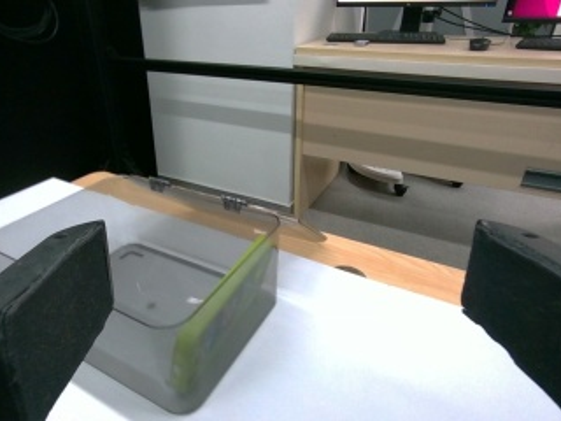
**Could you check if the surface at (193, 88) is closer to the camera than 200 centimeters?
[A] Yes
[B] No**
A

**How long would a straight line from the surface at (465, 221) to the surface at (489, 232) be?
[A] 187 centimeters
[B] 1265 centimeters
[C] 669 centimeters
[D] 354 centimeters**
A

**Can you tell me whether the surface at (356, 141) or the surface at (267, 204) is closer to the camera?
[A] the surface at (356, 141)
[B] the surface at (267, 204)**
A

**checking depth order, the surface at (188, 179) or the surface at (489, 232) nearer the camera?
[A] the surface at (489, 232)
[B] the surface at (188, 179)**
A

**In this picture, how far from the camera is the surface at (311, 76)?
[A] 109 centimeters
[B] 193 centimeters**
A

**Distance from camera to the surface at (465, 221): does it exceed 300 centimeters?
[A] No
[B] Yes**
A

